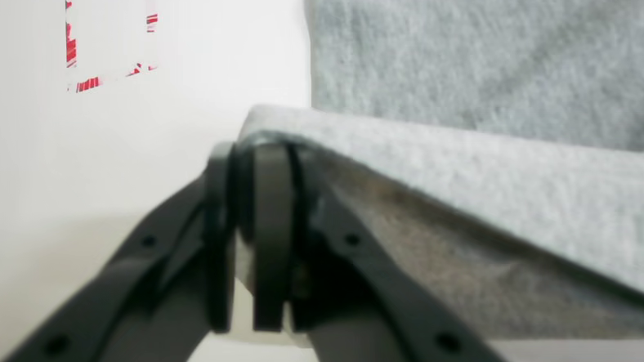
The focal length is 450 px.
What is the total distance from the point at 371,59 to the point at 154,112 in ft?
0.48

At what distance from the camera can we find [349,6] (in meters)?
0.28

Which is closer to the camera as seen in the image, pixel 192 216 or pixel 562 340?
pixel 192 216

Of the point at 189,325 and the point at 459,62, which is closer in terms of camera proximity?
the point at 189,325

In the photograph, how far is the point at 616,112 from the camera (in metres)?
0.23

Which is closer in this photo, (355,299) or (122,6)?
(355,299)

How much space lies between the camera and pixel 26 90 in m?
0.34

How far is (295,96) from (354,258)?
0.21m

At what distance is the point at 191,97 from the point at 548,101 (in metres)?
0.21

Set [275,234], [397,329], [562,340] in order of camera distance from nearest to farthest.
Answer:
1. [397,329]
2. [275,234]
3. [562,340]

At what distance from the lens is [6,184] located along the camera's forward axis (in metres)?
0.32

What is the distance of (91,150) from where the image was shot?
30.3 cm

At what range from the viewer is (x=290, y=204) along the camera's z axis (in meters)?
0.10

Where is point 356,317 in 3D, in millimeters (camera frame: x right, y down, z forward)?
(6, 24, 79)

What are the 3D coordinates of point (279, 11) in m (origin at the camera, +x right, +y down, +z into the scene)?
(-0.029, -0.110, 0.292)

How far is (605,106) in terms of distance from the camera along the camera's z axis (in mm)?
233

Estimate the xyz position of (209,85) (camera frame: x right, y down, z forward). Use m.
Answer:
(-0.075, -0.064, 0.290)

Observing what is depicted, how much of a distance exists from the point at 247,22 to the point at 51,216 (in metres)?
0.20

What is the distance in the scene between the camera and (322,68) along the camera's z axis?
0.899 ft

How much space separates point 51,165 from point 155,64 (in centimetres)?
11.1

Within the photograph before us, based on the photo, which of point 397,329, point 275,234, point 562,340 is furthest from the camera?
point 562,340

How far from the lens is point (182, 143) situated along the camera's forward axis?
0.29 metres
